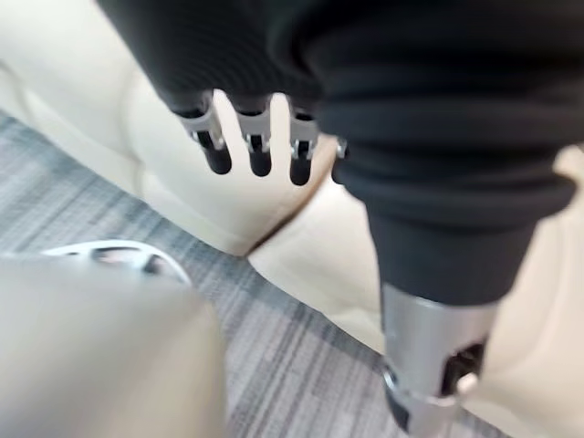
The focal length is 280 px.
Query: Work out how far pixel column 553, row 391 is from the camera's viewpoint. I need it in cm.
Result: Approx. 40.7 cm
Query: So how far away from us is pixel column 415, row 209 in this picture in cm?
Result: Approx. 6.3 cm
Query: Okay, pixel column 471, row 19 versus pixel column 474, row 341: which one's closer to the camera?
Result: Pixel column 471, row 19
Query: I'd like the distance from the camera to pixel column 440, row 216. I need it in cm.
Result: Approx. 6.2 cm
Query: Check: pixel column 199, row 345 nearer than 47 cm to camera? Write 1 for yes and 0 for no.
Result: 1
